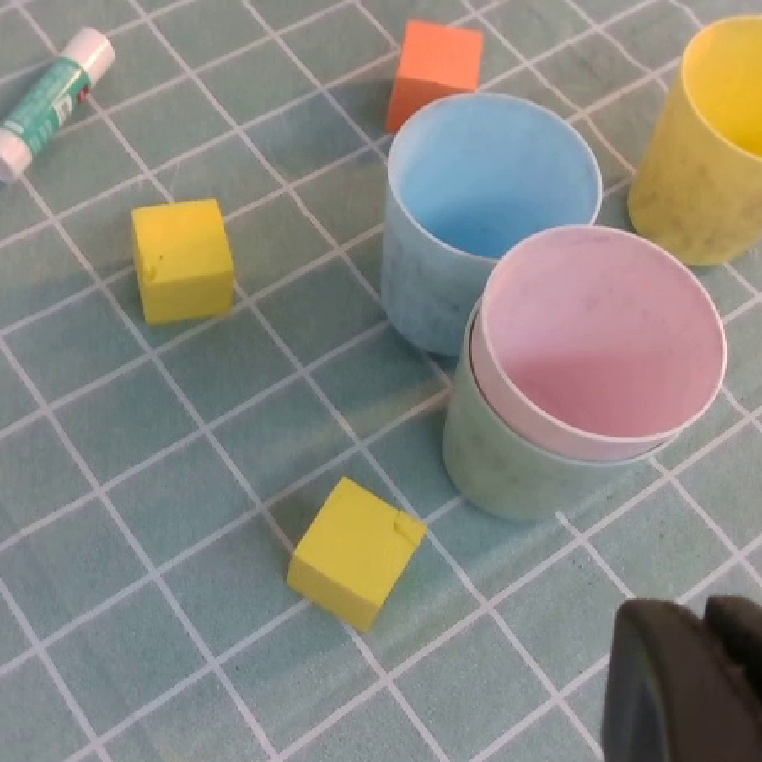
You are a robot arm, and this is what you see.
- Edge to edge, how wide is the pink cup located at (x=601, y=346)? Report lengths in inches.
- About 3.0 inches, judging by the image.
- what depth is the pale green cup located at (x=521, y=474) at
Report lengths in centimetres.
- Close to 34.2 centimetres.
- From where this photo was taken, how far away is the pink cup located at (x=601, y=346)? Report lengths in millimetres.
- Approximately 369 millimetres.
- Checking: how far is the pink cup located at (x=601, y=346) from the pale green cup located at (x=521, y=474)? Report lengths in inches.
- Roughly 2.4 inches.
